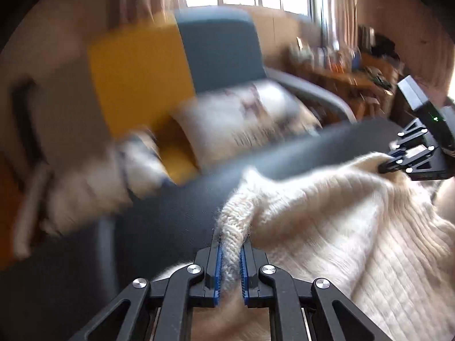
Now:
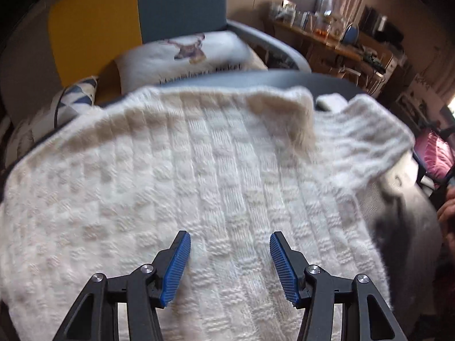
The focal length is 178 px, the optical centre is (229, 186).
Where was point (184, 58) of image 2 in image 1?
[248, 113]
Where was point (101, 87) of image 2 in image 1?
[161, 142]
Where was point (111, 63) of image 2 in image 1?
[167, 116]
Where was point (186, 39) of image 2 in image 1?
[242, 91]
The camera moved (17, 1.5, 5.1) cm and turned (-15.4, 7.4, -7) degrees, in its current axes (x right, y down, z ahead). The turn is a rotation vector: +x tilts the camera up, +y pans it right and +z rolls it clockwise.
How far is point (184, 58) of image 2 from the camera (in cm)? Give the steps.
Same point in image 1: (248, 113)
Lens distortion: too large to triangulate
Depth ≈ 41.1 cm
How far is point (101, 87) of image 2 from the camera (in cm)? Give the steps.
Same point in image 1: (161, 142)
Lens distortion: too large to triangulate
Depth ≈ 43.2 cm
